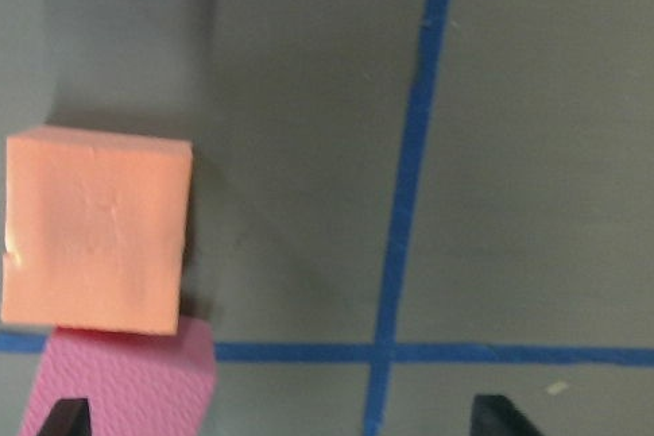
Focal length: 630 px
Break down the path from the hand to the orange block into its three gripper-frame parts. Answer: left 5.7 cm, up 4.3 cm, forward 5.1 cm
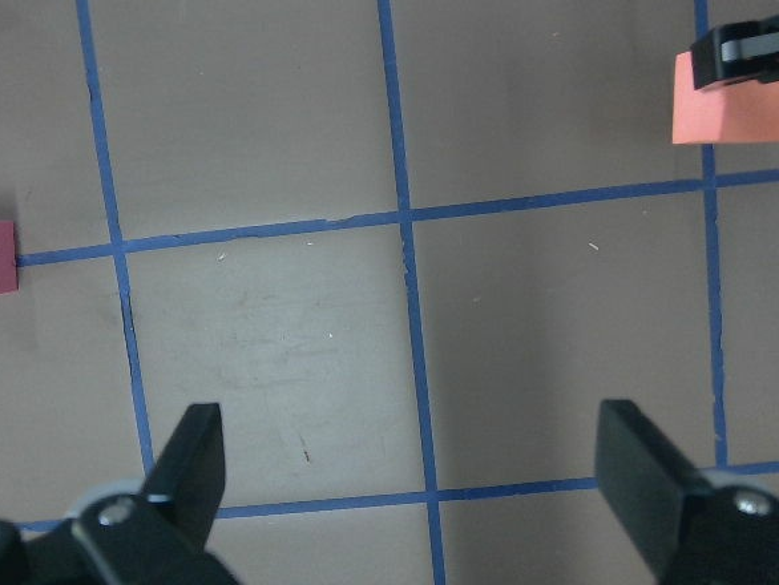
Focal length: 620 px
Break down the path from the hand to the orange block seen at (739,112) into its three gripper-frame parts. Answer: right 20.8 cm, up 8.3 cm, forward 23.8 cm
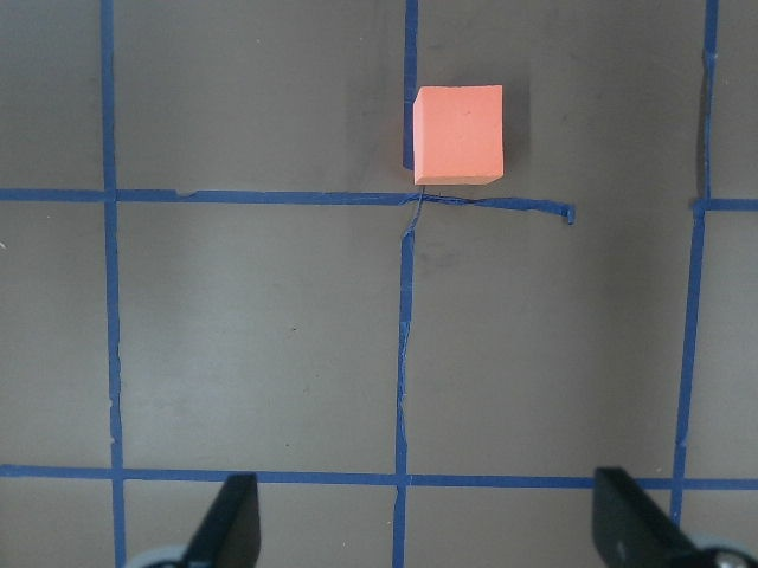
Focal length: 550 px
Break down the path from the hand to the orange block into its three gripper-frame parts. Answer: right 3.8 cm, up 15.0 cm, forward 24.0 cm
